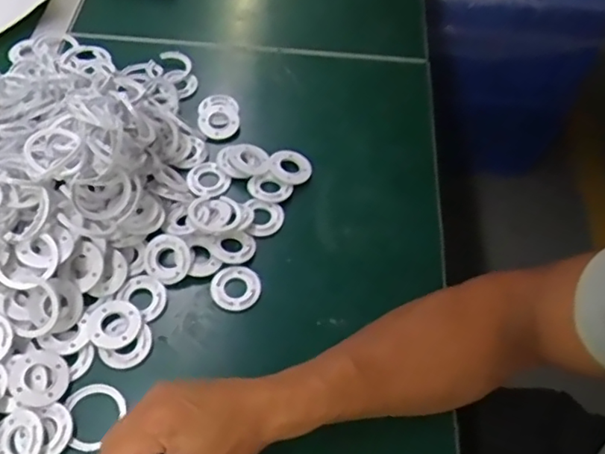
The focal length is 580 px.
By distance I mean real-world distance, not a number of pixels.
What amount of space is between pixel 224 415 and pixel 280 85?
43.5 centimetres

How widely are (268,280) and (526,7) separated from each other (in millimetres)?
1164

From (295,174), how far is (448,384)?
26.1cm

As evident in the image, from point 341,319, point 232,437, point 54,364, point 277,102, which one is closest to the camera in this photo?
point 232,437

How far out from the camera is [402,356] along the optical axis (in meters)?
0.433

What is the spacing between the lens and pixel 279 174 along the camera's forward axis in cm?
58.8

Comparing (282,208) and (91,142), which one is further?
(282,208)

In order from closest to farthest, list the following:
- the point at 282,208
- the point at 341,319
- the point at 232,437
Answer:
the point at 232,437 < the point at 341,319 < the point at 282,208

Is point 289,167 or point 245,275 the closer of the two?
point 245,275

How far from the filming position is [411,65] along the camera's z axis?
0.684 metres

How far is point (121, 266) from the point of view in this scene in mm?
519

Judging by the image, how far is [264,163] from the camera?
601 mm

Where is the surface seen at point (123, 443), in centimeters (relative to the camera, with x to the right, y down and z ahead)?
(-11.3, 13.6, 36.1)

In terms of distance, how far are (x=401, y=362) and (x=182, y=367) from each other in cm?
18.7

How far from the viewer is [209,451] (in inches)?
14.38

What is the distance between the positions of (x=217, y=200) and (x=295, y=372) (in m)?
0.219

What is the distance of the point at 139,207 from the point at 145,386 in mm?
163

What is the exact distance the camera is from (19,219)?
49.9cm

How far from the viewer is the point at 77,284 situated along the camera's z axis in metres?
0.498

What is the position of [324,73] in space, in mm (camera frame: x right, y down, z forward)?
(27, -189, 713)

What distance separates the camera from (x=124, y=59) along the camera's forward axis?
2.229 feet

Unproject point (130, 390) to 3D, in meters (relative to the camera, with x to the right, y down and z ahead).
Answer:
(-0.141, 0.135, 0.473)

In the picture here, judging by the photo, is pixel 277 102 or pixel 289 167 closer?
pixel 289 167
